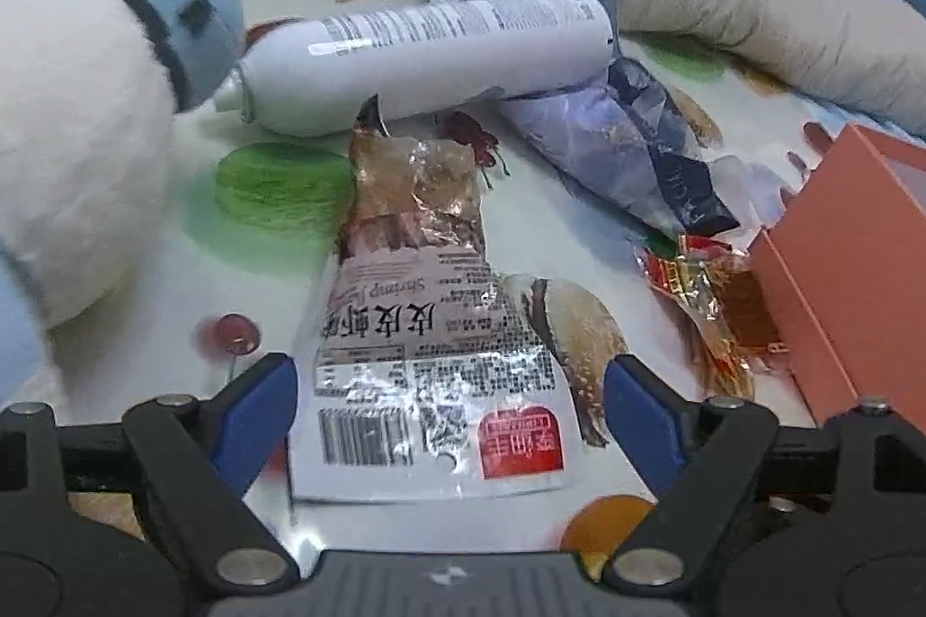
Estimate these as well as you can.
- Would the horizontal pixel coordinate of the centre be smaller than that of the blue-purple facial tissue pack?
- yes
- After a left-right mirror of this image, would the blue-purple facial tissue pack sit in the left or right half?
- left
